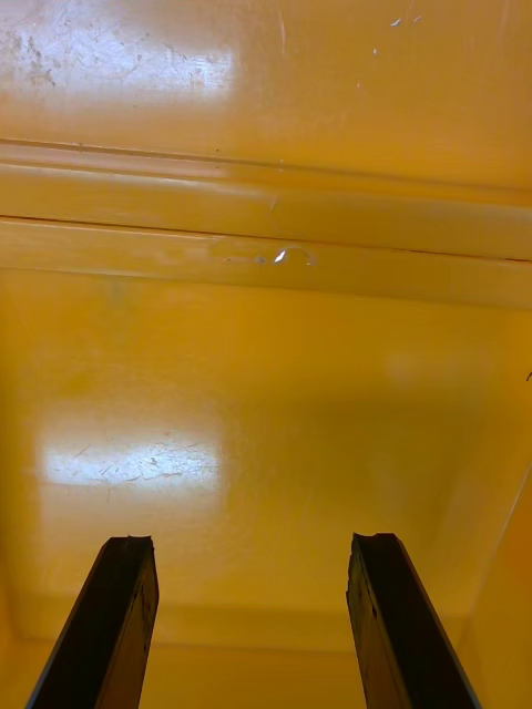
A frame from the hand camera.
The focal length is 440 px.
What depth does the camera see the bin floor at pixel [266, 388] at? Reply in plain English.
Its depth is about 21.6 centimeters.

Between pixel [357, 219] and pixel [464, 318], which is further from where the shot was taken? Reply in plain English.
Farther: pixel [464, 318]

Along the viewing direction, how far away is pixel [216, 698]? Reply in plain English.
Roughly 27.8 centimeters from the viewpoint.

